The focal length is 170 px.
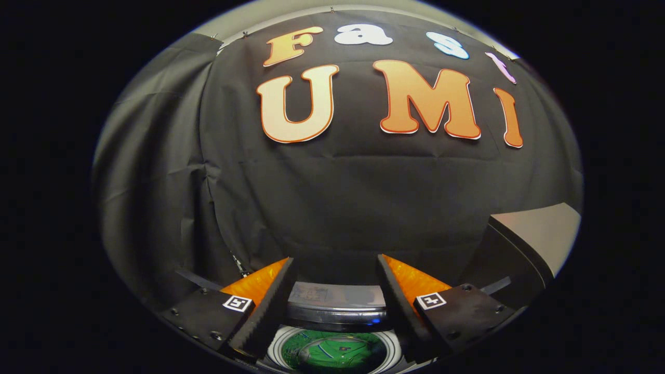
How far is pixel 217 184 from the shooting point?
22.44 inches

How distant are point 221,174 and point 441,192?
85.3 cm

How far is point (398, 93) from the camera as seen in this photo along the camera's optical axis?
438 millimetres

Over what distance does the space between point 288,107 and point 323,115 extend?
0.139 m

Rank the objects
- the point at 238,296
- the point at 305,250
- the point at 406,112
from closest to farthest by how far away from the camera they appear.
1. the point at 238,296
2. the point at 406,112
3. the point at 305,250

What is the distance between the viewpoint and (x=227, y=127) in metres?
0.543

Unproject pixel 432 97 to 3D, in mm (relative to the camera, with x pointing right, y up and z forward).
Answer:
(327, 360, 418)

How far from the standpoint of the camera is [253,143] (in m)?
0.570

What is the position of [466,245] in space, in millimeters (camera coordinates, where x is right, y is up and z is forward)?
(570, -286, 526)

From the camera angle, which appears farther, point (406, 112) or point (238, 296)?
point (406, 112)

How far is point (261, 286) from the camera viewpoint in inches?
3.54

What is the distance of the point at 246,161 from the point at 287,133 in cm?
22.2

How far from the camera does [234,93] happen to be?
0.501 m

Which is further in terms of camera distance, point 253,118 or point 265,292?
point 253,118

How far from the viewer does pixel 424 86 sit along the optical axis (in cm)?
41.0

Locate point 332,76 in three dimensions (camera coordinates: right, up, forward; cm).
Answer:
(-1.6, 45.5, 45.5)

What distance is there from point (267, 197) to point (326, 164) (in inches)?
11.00

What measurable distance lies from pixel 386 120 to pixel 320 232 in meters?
0.516

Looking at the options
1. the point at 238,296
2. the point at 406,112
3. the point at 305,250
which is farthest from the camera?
the point at 305,250

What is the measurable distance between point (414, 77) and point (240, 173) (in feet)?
2.621

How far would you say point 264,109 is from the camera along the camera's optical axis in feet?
1.717

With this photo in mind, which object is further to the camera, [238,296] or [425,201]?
[425,201]

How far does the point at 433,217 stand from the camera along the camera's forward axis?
0.529m
